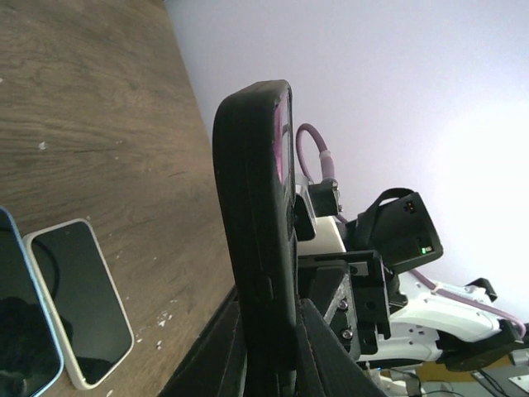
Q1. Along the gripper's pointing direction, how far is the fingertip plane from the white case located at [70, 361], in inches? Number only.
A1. 4.8

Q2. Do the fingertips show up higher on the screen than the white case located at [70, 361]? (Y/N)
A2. Y

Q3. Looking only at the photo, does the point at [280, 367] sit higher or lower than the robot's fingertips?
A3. lower

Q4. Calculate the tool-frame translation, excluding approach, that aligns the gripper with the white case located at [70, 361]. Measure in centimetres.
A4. left by 17.2, down by 17.2

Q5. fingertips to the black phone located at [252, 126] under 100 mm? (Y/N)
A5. Y

